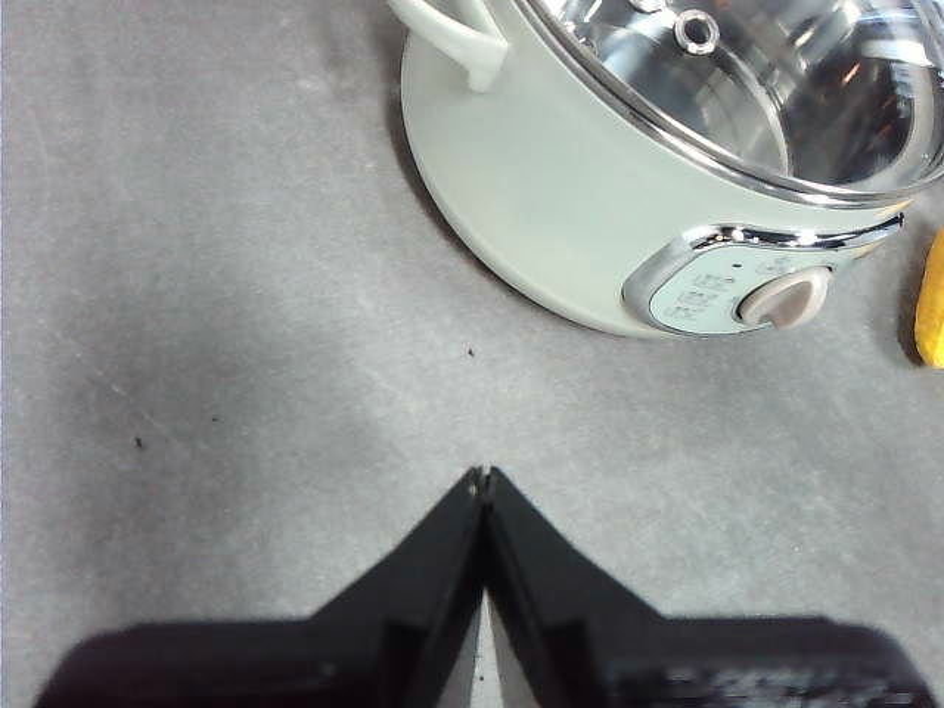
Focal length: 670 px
lateral correction for the pot @ <670, 168> ... Right.
required fingertip move to reach the lid @ <811, 99> ... Right 19 cm; up 7 cm; forward 29 cm.
Tool tip up/down in camera frame to the pot @ <670, 168> ... Up.
